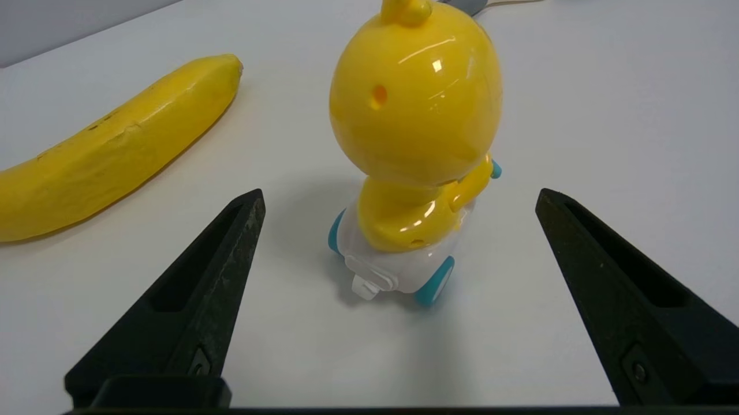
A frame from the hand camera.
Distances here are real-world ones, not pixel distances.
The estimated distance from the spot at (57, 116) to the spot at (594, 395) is thirty-seven centimetres.
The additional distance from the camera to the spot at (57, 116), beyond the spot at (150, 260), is seven centimetres.
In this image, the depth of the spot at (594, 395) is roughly fifteen centimetres.
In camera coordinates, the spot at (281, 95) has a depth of twenty-six centimetres.
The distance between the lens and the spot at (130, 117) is twenty-one centimetres.
